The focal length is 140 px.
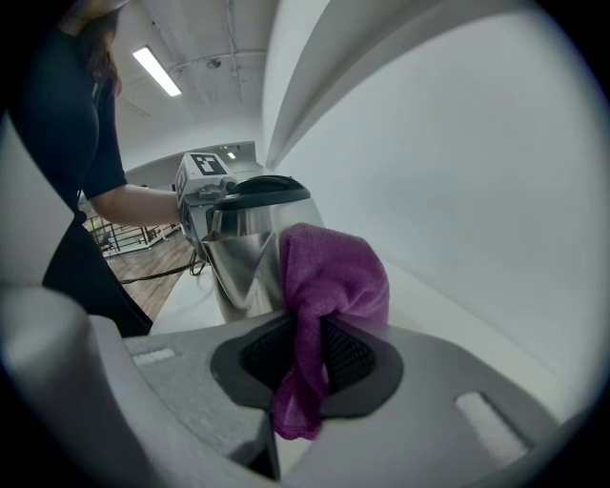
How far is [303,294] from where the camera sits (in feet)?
0.31

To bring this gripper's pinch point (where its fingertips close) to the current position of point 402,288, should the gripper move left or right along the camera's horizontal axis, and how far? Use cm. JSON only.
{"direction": "right", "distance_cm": 25.4}

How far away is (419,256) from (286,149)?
1547mm

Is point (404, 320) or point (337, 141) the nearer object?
point (404, 320)

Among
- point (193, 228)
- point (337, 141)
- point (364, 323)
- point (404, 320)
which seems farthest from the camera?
point (337, 141)

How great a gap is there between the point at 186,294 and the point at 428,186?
69.8 centimetres

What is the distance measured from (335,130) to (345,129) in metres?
0.09

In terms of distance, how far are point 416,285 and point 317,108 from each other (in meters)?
0.92

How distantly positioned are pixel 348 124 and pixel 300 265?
62.4 centimetres

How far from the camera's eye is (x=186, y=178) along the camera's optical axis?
0.554ft

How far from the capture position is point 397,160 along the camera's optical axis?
33.7 cm

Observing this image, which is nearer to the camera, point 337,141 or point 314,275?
point 314,275

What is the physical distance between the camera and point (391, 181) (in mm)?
383

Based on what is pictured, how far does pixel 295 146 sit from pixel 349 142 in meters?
0.76

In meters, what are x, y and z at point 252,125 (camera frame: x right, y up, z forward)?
(-1.140, 2.302, 2.356)

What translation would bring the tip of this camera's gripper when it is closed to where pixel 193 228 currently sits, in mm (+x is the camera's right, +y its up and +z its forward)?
(-158, 68, 66)

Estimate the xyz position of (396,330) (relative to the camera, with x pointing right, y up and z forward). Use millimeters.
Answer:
(49, -50, 63)

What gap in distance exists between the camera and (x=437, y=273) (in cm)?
28.9

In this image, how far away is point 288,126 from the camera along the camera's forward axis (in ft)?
3.02

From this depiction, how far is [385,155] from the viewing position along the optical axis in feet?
1.22

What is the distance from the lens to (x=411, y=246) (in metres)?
0.36

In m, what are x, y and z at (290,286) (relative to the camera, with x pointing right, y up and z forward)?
(-0.013, -0.034, 0.098)

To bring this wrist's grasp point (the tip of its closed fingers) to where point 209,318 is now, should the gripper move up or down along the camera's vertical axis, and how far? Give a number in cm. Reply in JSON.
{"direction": "down", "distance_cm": 12.1}

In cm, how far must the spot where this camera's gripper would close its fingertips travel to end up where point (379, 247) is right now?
46.3

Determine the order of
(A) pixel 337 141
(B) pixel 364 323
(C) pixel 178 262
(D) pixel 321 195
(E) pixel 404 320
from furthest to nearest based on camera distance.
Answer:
(C) pixel 178 262, (D) pixel 321 195, (A) pixel 337 141, (E) pixel 404 320, (B) pixel 364 323

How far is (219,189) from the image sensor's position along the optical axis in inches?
8.17
